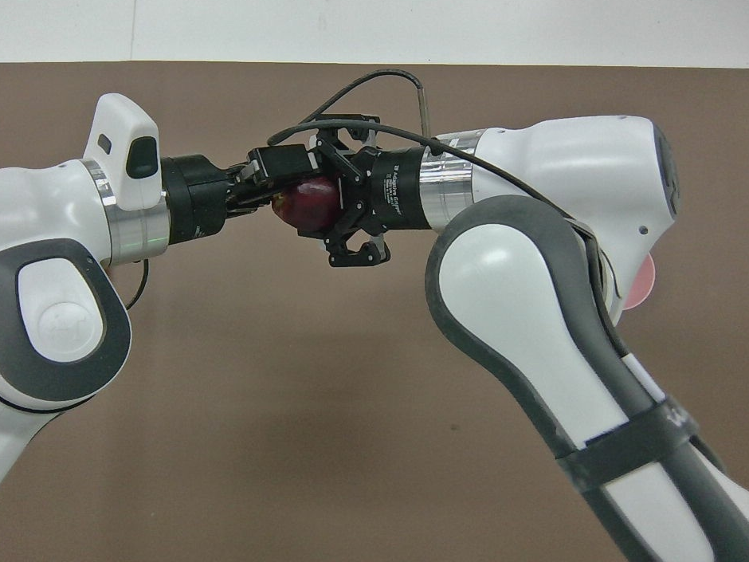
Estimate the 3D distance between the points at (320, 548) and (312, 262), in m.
0.436
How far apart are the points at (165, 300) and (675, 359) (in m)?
0.813
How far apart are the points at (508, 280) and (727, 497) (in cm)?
15.3
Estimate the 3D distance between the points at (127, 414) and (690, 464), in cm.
78.6
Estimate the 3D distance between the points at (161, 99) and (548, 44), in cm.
66.9
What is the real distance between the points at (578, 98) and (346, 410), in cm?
65.0
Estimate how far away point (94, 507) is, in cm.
81.7
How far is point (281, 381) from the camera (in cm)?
85.6
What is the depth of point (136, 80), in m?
0.925
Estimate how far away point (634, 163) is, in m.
0.360
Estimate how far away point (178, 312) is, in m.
0.866
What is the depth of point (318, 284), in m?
0.882
